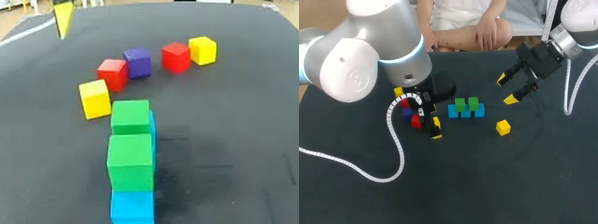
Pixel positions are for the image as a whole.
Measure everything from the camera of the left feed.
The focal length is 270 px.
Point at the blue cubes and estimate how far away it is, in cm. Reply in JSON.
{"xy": [132, 212], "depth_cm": 18.4}
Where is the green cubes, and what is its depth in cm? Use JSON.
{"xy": [131, 160], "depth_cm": 17.6}
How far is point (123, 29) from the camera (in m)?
0.488
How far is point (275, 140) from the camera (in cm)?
25.7
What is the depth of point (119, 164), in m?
0.175
